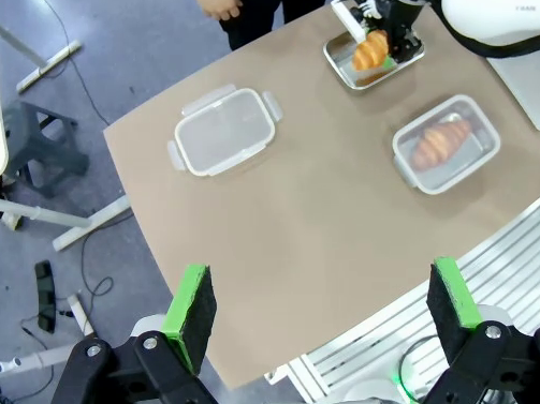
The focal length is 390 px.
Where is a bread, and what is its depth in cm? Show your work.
Position in the image: (440, 141)
Opposite edges: (425, 129), (452, 156)
Size in the image = √((452 - 425)² + (156 - 129)²) = 38 px
Real size ≈ 7.1 cm
Distance from the camera = focal length · real size / size in the image = 390 · 7.1 / 38 = 72.9 cm
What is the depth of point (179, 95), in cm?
77.5
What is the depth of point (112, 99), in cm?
175.5
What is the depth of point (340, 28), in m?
0.81
